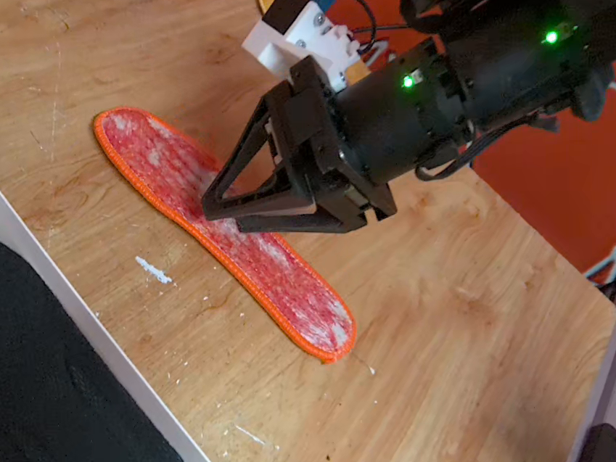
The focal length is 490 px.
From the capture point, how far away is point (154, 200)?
329 millimetres

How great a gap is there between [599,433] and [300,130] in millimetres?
338

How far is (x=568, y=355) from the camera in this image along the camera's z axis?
0.483 m

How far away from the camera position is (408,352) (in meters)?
0.386

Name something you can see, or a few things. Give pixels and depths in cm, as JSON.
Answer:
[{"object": "black foam insole", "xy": [20, 394], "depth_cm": 20.1}]

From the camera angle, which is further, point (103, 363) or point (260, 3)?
point (260, 3)

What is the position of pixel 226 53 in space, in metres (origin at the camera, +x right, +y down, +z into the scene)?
(-0.081, -0.155, 0.472)

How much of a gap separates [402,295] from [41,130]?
29.8cm

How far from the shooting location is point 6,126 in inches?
11.92

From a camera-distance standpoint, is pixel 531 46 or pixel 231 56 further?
pixel 231 56

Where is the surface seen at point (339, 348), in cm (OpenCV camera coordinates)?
(1.9, 7.7, 34.7)

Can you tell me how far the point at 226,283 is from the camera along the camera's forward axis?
0.331m

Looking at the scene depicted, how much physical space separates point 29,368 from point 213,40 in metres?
0.352

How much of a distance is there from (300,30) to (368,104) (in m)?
0.082

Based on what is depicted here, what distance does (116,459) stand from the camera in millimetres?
211

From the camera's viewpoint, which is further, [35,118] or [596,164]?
[596,164]

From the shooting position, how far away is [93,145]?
33.3 centimetres

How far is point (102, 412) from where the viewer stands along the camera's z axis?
0.713ft
